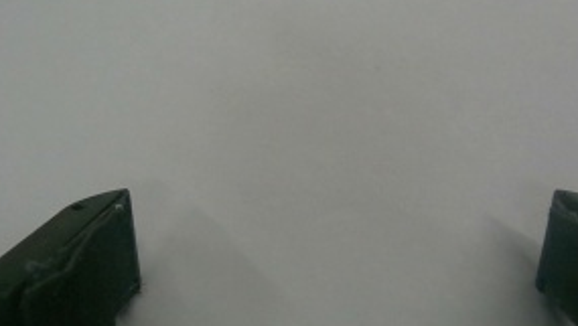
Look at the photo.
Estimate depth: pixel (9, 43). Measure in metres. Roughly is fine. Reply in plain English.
Pixel (9, 43) has a depth from the camera of 0.14 m.
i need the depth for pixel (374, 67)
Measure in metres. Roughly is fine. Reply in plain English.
The range from the camera to pixel (374, 67) is 0.14 m.
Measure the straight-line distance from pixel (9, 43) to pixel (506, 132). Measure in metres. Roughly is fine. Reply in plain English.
The distance from pixel (9, 43) to pixel (506, 132) is 0.16 m.
